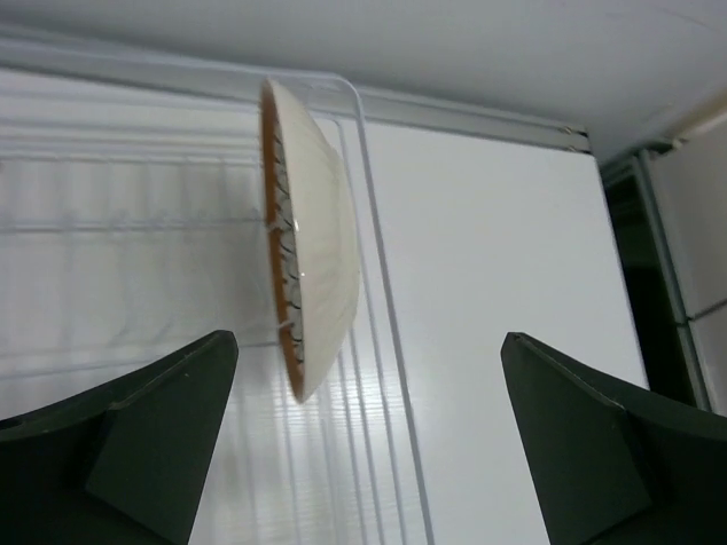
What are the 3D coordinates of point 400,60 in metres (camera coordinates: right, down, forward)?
(0.043, -0.242, 0.512)

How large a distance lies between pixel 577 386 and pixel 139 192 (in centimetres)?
38.5

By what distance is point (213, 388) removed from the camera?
0.433 ft

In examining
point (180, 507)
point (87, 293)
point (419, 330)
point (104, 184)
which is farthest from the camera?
point (419, 330)

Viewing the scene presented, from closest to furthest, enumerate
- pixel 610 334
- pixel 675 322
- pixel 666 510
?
pixel 666 510, pixel 610 334, pixel 675 322

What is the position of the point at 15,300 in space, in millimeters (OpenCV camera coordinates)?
(-256, 21, 333)

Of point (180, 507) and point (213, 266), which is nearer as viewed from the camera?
point (180, 507)

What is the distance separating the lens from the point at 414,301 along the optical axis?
44.6cm

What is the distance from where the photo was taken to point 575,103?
0.62m

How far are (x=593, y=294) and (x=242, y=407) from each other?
0.42 meters

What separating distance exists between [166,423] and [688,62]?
0.71m

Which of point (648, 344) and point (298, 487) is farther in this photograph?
point (648, 344)

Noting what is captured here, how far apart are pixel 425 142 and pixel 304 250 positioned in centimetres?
34.8

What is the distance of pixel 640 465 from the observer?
0.236ft

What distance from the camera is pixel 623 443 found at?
0.252 ft

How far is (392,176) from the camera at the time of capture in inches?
18.84

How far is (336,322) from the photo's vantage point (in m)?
0.24

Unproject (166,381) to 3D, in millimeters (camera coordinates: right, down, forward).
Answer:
(-45, 25, 102)

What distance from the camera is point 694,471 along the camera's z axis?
59mm

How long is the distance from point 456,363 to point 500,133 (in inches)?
11.90

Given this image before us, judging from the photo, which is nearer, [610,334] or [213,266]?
[213,266]

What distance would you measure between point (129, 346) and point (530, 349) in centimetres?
32.3

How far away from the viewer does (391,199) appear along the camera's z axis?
18.50 inches
